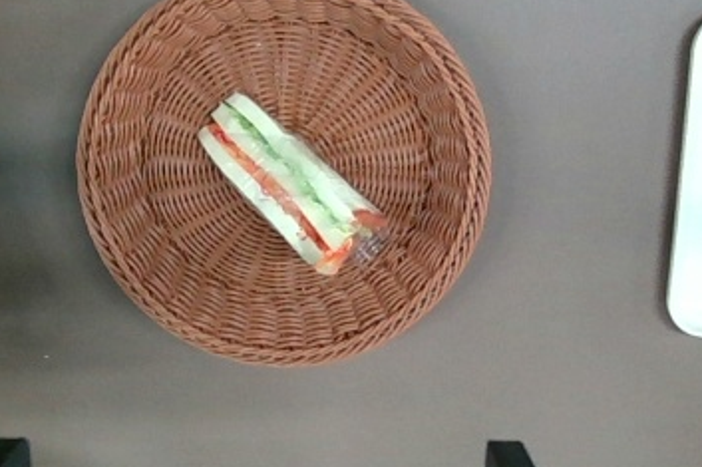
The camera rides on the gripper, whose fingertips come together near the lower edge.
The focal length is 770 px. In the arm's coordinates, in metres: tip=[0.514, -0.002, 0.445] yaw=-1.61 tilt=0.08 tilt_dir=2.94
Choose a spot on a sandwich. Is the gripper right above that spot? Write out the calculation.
Sandwich: pixel (285, 185)
Going straight down, the gripper lands at: (306, 149)
Offset right in the image ≈ -0.014 m
Offset up in the image ≈ -0.020 m
Image right, in the arm's axes = (cos(yaw), sin(yaw)) = (cos(-1.61), sin(-1.61)) = (-0.039, -0.999)
Image up, in the arm's axes = (-sin(yaw), cos(yaw)) = (0.999, -0.039)
Move = offset right * image right + offset up * image up = -0.014 * (-0.039, -0.999) + (-0.020) * (0.999, -0.039) = (-0.019, 0.015) m
Target = tip + move = (0.514, -0.002) + (-0.019, 0.015) = (0.495, 0.013) m
Distance to move = sqrt((-0.019)^2 + 0.015^2) = 0.024 m
Lined up (within 0.02 m)? 0.024 >= 0.02, so no
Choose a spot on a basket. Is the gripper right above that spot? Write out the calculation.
Basket: pixel (175, 285)
Going straight down, the gripper lands at: (306, 149)
Offset right in the image ≈ -0.104 m
Offset up in the image ≈ -0.111 m
Image right, in the arm's axes = (cos(yaw), sin(yaw)) = (cos(-1.61), sin(-1.61)) = (-0.039, -0.999)
Image up, in the arm's axes = (-sin(yaw), cos(yaw)) = (0.999, -0.039)
Move = offset right * image right + offset up * image up = -0.104 * (-0.039, -0.999) + (-0.111) * (0.999, -0.039) = (-0.107, 0.108) m
Target = tip + move = (0.514, -0.002) + (-0.107, 0.108) = (0.407, 0.106) m
Distance to move = sqrt((-0.107)^2 + 0.108^2) = 0.152 m
Lined up (within 0.02 m)? 0.152 >= 0.02, so no
